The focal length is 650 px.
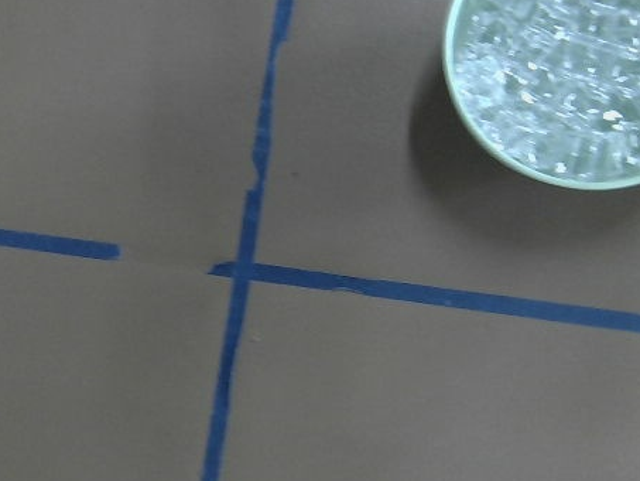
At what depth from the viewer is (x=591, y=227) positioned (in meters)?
0.359

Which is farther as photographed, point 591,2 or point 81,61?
point 81,61

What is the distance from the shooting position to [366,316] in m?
0.362

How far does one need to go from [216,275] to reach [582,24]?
23.0 cm

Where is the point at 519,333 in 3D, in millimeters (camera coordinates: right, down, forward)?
(107, 50, 358)

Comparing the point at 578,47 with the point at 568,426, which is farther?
the point at 568,426

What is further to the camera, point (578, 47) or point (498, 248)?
point (498, 248)

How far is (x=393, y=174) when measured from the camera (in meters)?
0.364

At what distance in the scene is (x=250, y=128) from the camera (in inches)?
14.51

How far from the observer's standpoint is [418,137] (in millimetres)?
365

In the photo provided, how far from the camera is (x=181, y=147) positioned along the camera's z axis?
0.369 m

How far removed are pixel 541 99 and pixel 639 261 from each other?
105 mm

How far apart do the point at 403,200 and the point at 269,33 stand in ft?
0.401

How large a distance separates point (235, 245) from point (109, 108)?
0.109 metres

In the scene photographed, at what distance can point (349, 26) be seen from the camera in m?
0.369

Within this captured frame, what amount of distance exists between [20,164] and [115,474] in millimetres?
185

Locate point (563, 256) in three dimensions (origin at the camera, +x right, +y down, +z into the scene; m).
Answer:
(0.131, 0.009, 0.359)

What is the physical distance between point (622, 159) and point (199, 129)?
221mm

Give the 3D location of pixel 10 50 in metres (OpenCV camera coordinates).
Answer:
(-0.183, -0.112, 0.376)

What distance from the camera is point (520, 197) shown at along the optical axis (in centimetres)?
36.1

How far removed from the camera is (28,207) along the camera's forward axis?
37.1 cm
